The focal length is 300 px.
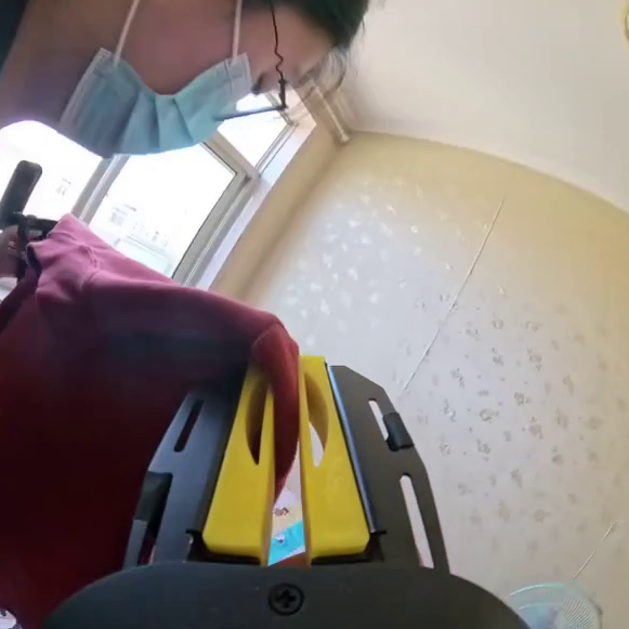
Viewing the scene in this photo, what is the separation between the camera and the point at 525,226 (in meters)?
1.40

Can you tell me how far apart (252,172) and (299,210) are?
451 millimetres

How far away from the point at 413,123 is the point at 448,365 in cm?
179.4

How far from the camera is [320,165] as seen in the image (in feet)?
7.66

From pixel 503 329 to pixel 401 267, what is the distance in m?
0.65

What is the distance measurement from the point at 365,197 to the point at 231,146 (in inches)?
38.46

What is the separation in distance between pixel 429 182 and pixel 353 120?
1.05m

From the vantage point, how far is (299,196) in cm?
225.9

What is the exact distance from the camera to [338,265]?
1909 millimetres

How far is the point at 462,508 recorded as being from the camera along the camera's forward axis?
1.05 meters

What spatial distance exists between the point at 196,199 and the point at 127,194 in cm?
48.6

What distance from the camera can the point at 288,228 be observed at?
7.430 ft

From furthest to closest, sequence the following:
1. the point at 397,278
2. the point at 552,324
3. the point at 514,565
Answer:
the point at 397,278 > the point at 552,324 > the point at 514,565

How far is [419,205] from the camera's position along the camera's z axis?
179.0cm

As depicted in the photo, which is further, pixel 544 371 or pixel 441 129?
pixel 441 129

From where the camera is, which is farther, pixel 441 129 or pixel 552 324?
pixel 441 129

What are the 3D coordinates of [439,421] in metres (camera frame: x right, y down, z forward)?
(0.581, 0.468, 1.266)

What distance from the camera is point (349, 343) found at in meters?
1.66

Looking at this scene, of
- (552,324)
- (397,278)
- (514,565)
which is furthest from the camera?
(397,278)

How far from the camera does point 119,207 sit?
1.51 metres

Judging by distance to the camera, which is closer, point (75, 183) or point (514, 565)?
point (514, 565)

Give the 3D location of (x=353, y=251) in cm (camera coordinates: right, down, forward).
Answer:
(24.5, -39.6, 189.1)

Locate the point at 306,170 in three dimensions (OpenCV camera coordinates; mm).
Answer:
(-42, -1119, 2240)
